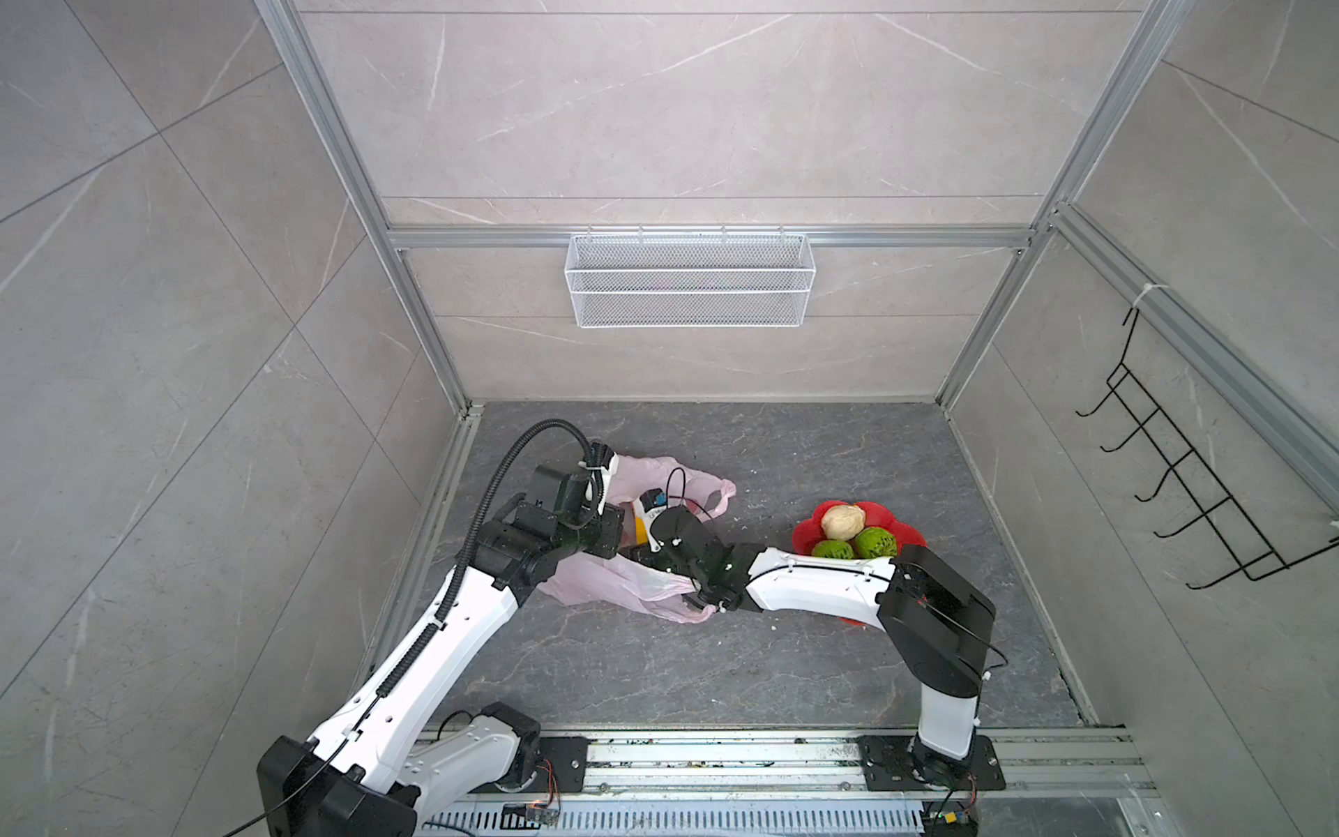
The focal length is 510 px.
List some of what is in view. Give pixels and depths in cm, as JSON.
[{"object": "aluminium mounting rail", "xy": [624, 766], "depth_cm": 76.2}, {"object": "white wire mesh basket", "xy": [605, 289], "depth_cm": 95.5}, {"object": "black wire hook rack", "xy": [1258, 558], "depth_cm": 59.4}]
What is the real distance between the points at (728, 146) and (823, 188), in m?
0.18
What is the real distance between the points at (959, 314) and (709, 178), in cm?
61.8
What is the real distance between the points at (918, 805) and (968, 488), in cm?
61.6
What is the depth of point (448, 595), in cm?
47.7
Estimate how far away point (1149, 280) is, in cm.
72.5
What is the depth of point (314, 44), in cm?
73.1
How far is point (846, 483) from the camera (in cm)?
108.6
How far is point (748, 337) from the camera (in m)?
1.15
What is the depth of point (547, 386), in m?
1.25
